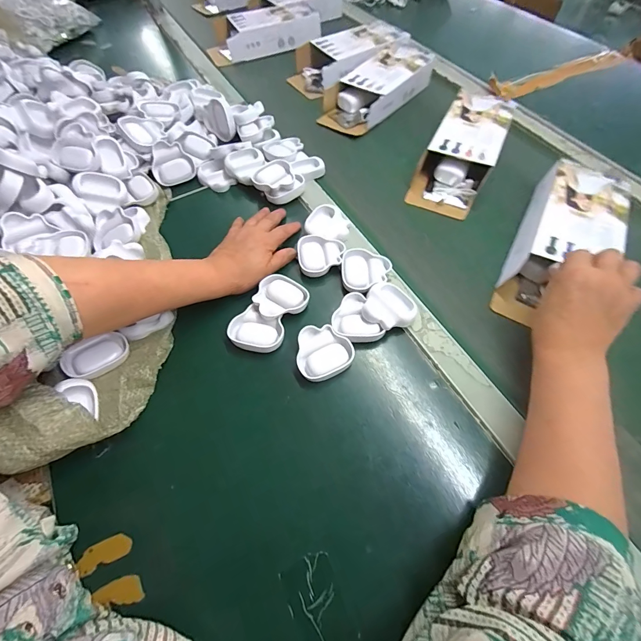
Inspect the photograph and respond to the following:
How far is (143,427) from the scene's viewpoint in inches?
13.66

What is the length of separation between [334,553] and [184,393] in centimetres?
21.6

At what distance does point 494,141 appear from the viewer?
1.605 ft

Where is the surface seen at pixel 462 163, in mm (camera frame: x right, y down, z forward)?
(212, -234, 495)

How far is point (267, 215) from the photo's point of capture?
465 mm

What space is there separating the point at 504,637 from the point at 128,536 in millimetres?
302

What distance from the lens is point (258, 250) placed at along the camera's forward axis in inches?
16.29

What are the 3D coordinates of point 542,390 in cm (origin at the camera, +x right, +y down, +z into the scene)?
(20.4, 6.4, 30.5)

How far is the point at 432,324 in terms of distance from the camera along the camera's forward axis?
39.8cm

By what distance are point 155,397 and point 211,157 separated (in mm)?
388

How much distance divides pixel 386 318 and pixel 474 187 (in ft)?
0.919

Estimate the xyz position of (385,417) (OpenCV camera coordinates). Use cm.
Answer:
(6.7, 10.1, 34.5)

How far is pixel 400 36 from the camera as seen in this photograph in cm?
65.8

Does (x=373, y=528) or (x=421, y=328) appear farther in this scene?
(x=421, y=328)

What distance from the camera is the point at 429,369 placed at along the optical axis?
37.3 cm

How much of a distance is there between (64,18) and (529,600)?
3.983ft

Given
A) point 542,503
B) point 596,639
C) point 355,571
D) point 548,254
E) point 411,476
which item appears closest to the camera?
point 596,639

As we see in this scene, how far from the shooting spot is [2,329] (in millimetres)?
250

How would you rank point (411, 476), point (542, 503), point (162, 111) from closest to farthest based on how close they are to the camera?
1. point (542, 503)
2. point (411, 476)
3. point (162, 111)

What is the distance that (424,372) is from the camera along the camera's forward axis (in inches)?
14.61

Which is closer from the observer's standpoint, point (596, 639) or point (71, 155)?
point (596, 639)

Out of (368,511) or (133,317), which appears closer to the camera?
(368,511)

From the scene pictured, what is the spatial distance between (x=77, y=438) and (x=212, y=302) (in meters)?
0.189
